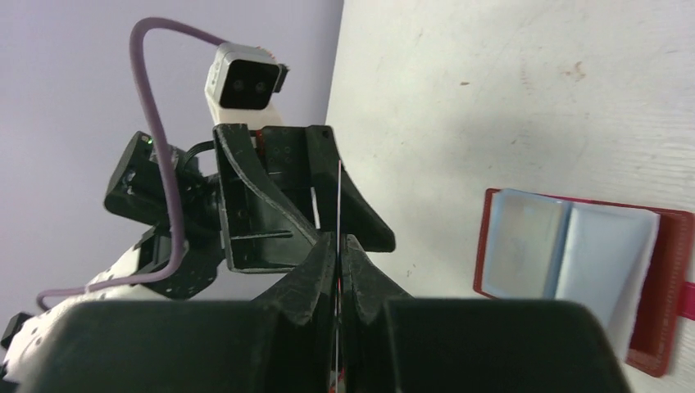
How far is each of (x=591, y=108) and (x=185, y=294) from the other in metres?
0.40

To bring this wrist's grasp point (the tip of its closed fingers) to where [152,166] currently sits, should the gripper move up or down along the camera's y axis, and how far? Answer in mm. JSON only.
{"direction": "up", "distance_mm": 41}

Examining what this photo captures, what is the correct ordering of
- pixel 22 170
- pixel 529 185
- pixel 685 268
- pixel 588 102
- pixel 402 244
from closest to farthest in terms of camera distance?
pixel 685 268 → pixel 588 102 → pixel 529 185 → pixel 402 244 → pixel 22 170

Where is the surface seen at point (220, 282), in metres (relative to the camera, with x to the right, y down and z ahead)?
(-0.278, 0.192, 0.792)

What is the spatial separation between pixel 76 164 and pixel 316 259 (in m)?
0.71

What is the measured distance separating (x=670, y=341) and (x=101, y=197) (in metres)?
0.80

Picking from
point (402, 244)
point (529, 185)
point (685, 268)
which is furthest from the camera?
point (402, 244)

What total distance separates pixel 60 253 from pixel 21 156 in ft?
0.60

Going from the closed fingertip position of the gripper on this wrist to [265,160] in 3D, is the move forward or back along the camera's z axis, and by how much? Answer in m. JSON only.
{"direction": "forward", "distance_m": 0.113}

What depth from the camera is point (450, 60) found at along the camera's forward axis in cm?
41.9

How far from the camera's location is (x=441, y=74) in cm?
43.2

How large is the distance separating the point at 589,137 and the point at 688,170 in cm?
6.6

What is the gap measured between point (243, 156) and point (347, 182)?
0.08 meters

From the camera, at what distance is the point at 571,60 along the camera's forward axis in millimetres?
287

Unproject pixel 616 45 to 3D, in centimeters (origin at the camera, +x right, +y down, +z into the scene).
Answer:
(19.9, -11.0, 25.7)

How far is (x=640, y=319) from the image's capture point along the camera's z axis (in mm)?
229

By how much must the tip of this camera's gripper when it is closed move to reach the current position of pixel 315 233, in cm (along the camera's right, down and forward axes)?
(-1.4, 0.3, 5.3)

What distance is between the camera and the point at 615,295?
22.4cm

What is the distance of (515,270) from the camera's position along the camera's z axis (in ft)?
0.98

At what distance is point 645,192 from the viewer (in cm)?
23.4

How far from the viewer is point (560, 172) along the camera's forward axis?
288 mm

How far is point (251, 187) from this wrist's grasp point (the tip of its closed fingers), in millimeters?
93

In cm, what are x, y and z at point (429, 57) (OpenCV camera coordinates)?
(10.9, -17.7, 45.4)

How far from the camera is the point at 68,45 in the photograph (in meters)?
0.59

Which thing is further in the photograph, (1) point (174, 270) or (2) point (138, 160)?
(1) point (174, 270)

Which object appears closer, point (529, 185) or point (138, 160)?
point (138, 160)
